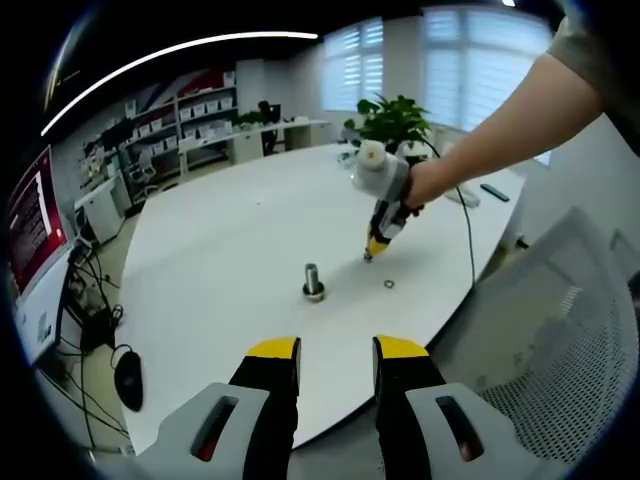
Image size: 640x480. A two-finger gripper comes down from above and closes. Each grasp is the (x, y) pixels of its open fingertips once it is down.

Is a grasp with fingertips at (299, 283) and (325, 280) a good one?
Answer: Yes

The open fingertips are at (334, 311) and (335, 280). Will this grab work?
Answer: No

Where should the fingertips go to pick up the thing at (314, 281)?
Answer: [[300, 283], [324, 280]]

